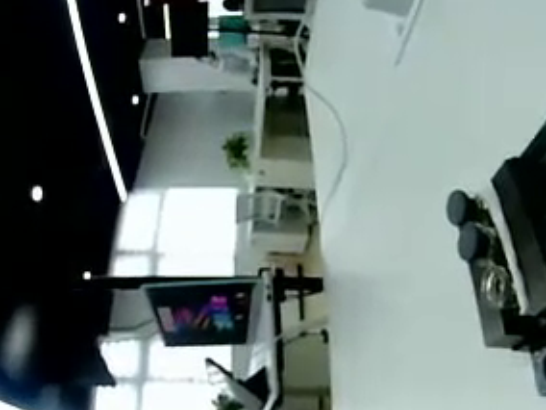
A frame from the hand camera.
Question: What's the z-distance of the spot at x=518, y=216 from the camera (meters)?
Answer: 0.172 m

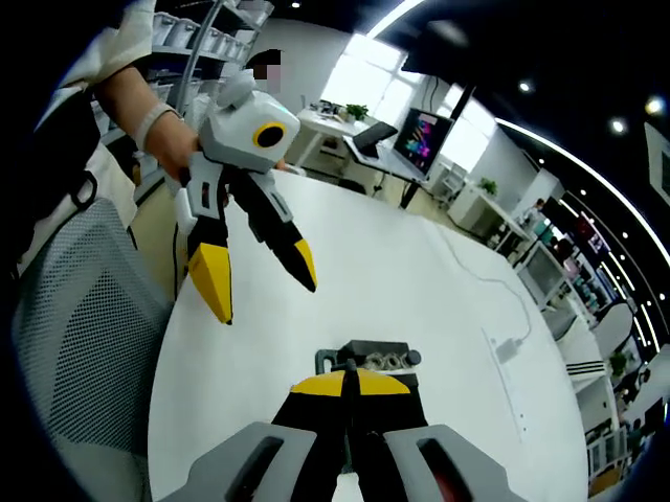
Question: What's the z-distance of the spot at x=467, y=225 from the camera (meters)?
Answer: 3.691 m

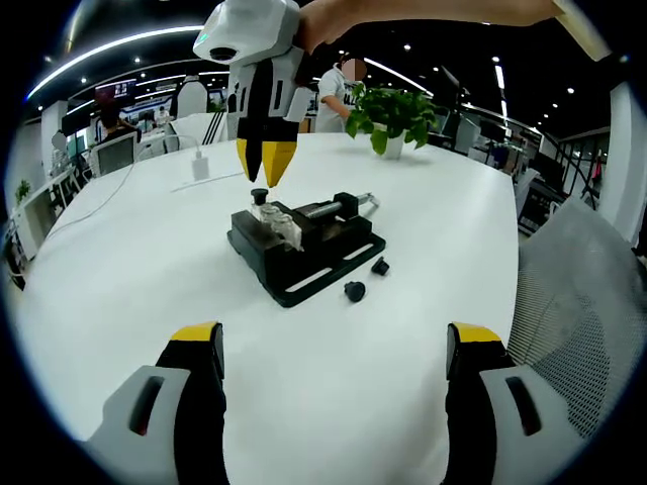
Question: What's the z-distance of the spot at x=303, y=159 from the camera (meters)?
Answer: 0.622 m

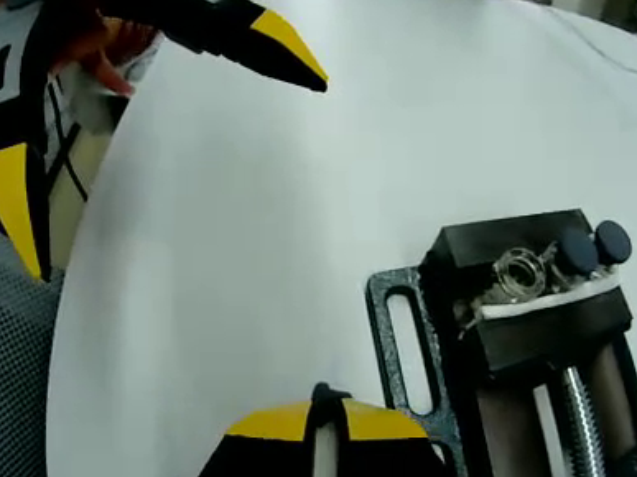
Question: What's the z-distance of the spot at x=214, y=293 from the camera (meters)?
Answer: 0.170 m

